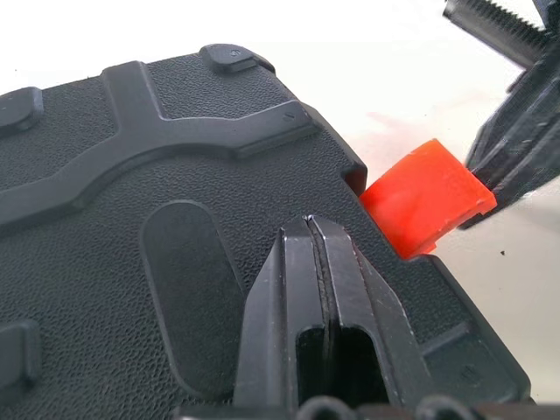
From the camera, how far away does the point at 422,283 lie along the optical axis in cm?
9.9

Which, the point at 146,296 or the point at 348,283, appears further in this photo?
the point at 146,296

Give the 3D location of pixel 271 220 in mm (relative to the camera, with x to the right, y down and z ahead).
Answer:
(-2, 2, 106)

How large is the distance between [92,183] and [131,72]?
0.216ft

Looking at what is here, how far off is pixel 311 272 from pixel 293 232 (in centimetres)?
1.6

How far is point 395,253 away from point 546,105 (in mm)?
66

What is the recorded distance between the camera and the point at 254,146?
12.2cm

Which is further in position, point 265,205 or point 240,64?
point 240,64

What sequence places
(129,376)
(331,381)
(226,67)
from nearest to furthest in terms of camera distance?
1. (331,381)
2. (129,376)
3. (226,67)

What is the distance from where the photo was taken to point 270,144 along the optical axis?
125 millimetres

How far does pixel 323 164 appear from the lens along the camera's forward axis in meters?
0.12

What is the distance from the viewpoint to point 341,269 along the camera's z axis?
0.227 ft

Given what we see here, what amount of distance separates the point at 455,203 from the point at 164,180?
0.09 metres

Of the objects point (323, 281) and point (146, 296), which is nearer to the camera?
point (323, 281)

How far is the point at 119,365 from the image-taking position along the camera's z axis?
0.08 meters

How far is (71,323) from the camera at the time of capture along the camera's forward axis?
0.09 m

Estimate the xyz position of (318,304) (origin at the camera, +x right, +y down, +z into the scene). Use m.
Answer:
(0.007, 0.016, 0.062)

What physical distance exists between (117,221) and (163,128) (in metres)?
0.04

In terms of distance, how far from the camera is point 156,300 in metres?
0.09

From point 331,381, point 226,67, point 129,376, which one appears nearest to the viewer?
point 331,381

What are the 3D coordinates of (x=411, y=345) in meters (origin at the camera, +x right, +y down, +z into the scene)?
(0.023, 0.023, 0.060)

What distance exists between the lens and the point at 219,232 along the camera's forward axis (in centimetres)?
10.3

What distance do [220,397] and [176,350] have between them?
1.6 cm
